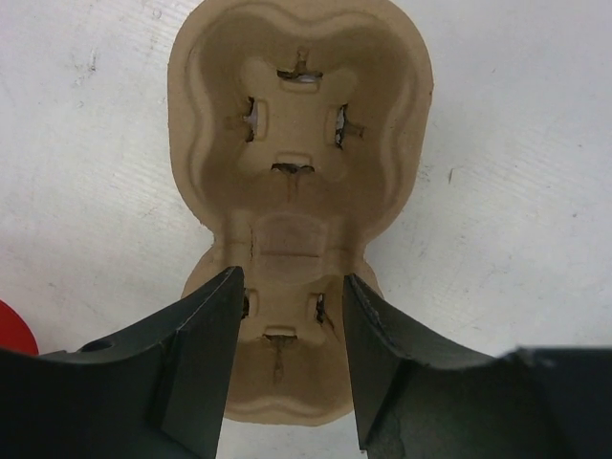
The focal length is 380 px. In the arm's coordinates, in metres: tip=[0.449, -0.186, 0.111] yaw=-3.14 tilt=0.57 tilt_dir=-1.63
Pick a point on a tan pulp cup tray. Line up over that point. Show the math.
Tan pulp cup tray: at (300, 98)
Spot straight below the gripper: (291, 250)
Error right in the picture: about 0.004 m
Error up in the picture: about 0.069 m
Picture right, in the arm's axes = (cos(yaw), sin(yaw)) = (cos(-3.14), sin(-3.14)) = (-1.000, -0.002)
Picture up, in the arm's axes = (-sin(yaw), cos(yaw)) = (0.002, -1.000)
Move = error right * picture right + error up * picture up = 0.004 * (-1.000, -0.002) + 0.069 * (0.002, -1.000) = (-0.004, -0.069) m
Goal = tip + move = (0.449, -0.186) + (-0.004, -0.069) = (0.445, -0.255) m
Length of the move = sqrt((-0.004)^2 + (-0.069)^2) = 0.069 m
Lined up before the move (within 0.02 m)? 0.069 >= 0.02, so no
